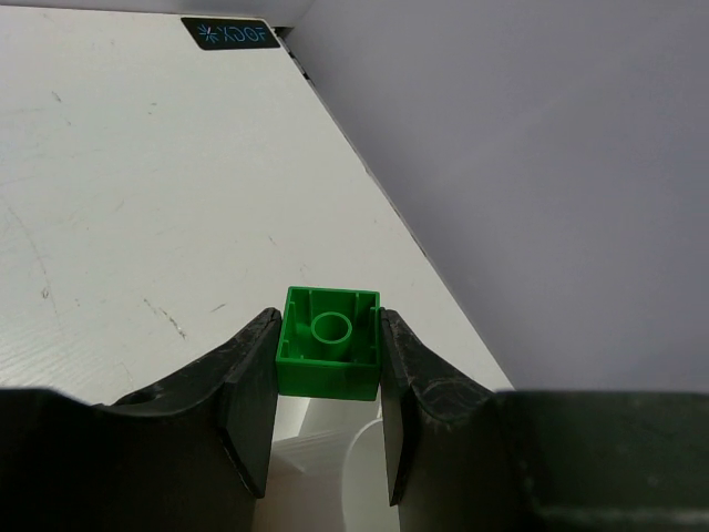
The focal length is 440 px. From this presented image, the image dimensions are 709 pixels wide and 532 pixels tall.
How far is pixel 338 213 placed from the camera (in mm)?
406

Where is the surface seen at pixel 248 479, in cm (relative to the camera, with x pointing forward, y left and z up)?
(9.6, 2.2, -4.6)

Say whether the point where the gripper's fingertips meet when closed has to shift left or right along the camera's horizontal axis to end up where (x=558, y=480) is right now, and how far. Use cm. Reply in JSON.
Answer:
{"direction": "right", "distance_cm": 2.0}

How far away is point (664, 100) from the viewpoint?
1.181 ft

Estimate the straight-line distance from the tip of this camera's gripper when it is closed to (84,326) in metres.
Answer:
0.156

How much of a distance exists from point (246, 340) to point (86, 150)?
0.227 metres

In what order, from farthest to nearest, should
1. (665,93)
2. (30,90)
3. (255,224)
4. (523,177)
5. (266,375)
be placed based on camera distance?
(523,177) → (665,93) → (255,224) → (30,90) → (266,375)

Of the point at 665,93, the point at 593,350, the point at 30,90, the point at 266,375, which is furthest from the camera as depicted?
the point at 593,350

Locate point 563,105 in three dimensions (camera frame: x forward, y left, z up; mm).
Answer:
(399, -201, 152)

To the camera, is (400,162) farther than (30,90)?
Yes

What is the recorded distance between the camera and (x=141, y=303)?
9.97 inches

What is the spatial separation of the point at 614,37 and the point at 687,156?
0.390 ft

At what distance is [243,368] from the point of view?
92 mm

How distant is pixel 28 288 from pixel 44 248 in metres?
0.024

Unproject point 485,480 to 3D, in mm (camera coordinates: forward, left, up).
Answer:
(44, -14, -22)

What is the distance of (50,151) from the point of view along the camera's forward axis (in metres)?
0.253

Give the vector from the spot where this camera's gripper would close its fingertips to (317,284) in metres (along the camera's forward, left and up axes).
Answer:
(0.203, 0.018, 0.005)

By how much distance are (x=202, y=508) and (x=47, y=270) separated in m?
0.210

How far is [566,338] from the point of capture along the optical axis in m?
0.483

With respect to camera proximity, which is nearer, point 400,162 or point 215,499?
point 215,499

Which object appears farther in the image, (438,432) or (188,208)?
(188,208)

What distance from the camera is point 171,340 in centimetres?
25.6

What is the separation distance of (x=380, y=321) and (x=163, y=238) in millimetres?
199

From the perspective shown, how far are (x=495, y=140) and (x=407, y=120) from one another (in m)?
0.099

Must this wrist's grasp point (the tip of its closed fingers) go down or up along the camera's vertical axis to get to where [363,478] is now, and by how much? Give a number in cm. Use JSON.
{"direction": "down", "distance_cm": 6.4}

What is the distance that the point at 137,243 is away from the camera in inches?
10.50

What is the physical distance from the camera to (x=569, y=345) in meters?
0.484
